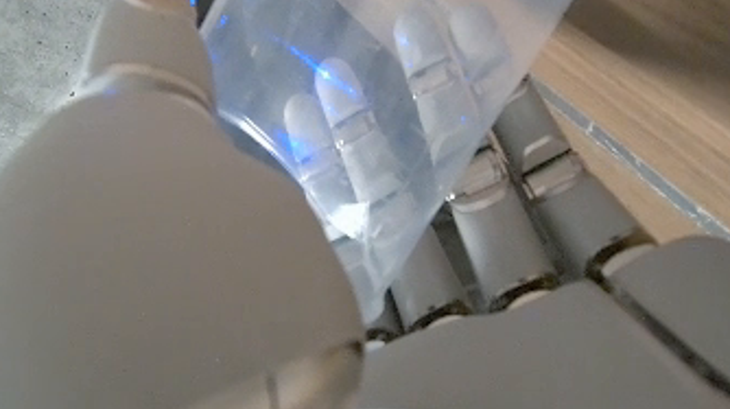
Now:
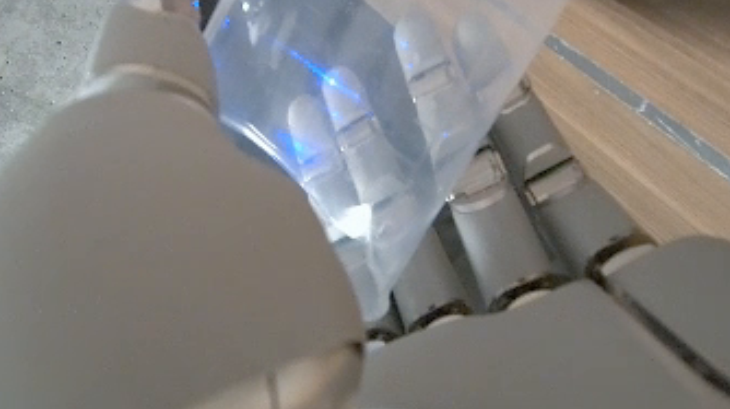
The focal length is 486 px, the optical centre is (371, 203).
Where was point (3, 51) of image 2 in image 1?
out of view
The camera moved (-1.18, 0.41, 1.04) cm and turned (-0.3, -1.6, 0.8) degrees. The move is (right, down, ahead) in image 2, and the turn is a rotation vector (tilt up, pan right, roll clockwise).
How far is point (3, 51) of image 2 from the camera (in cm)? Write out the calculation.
Same point in image 1: out of view, so can't triangulate
Estimated depth ≈ 79.0 cm
